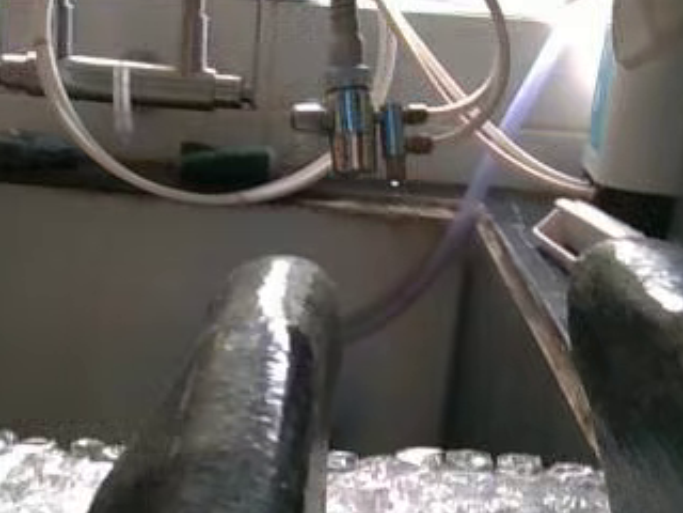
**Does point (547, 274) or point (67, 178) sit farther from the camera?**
Point (67, 178).

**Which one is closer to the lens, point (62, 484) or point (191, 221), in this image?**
Point (62, 484).

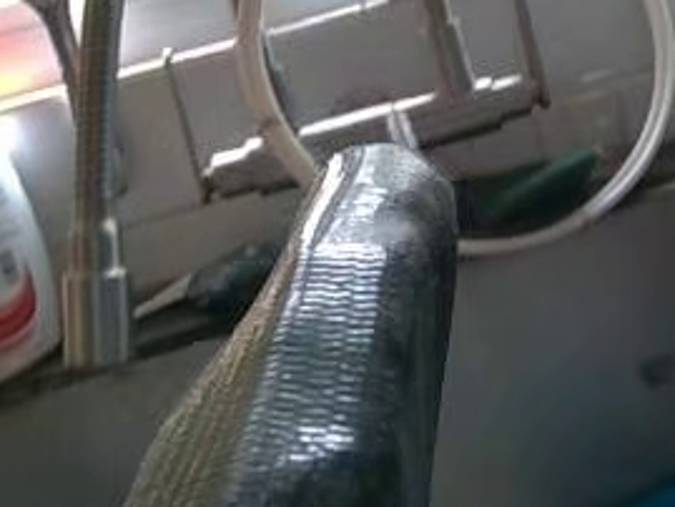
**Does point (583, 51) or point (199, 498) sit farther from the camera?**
Point (583, 51).

